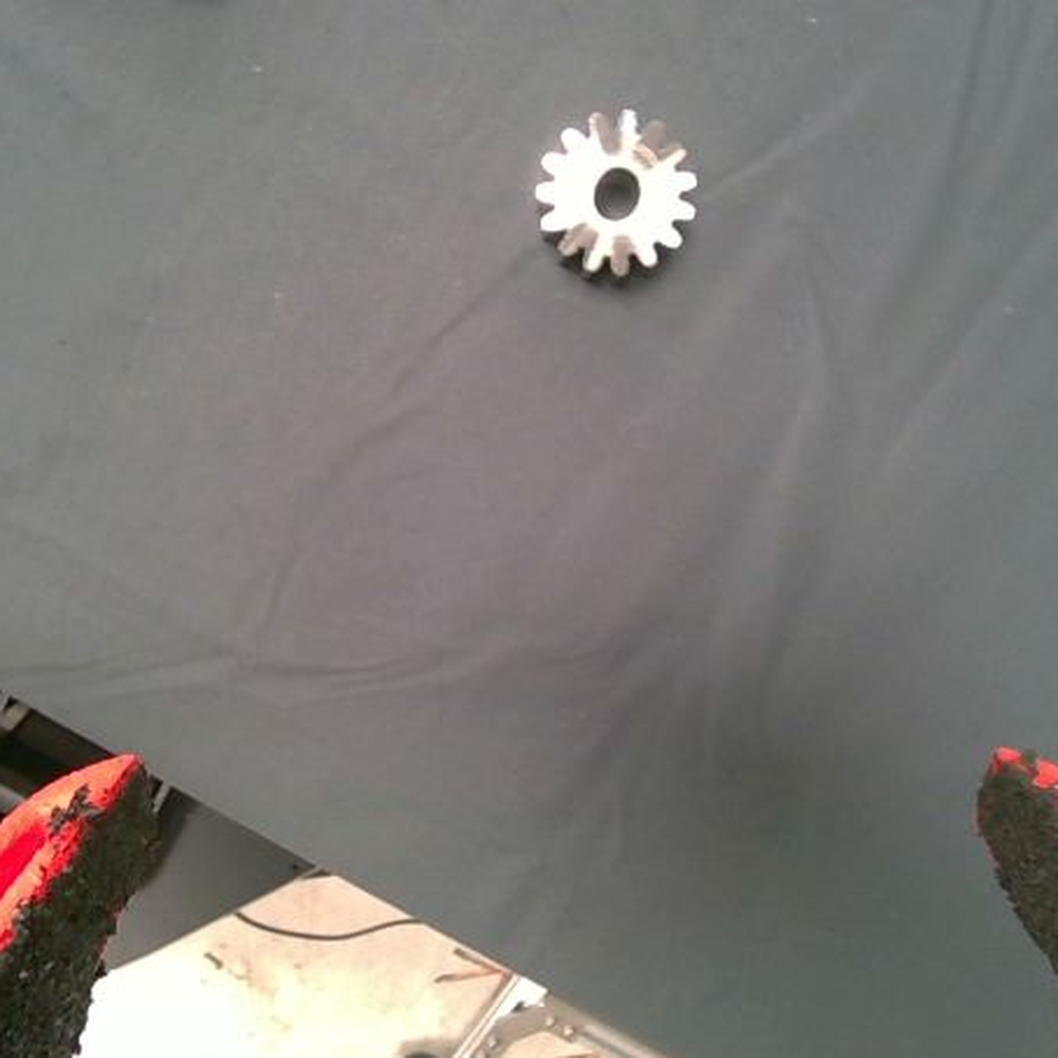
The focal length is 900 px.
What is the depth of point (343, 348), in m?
0.33
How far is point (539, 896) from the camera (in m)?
0.38
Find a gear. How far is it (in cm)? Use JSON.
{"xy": [616, 185], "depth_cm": 30.0}
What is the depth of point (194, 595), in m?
0.35
